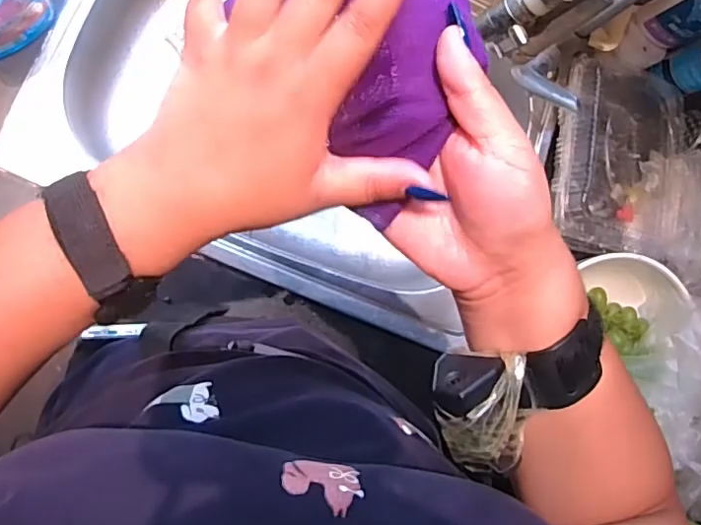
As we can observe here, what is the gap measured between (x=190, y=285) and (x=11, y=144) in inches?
9.95

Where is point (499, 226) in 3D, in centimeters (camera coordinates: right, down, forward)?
(6.4, -1.4, 25.3)

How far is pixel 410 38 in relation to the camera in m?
0.24

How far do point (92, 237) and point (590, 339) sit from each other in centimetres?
23.7

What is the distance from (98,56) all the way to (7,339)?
492 mm

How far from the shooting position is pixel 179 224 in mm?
251

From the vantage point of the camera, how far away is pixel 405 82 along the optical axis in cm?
24.6

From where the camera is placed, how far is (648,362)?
25.80 inches

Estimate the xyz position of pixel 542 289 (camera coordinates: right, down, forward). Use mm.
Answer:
(90, 13, 274)

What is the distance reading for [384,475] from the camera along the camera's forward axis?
0.26 metres

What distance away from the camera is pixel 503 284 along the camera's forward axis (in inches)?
10.89

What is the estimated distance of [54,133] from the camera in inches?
23.03

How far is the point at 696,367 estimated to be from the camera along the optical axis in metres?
0.65

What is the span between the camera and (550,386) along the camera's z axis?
11.19 inches

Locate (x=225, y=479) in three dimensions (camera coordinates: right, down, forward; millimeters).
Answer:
(-47, 85, 222)
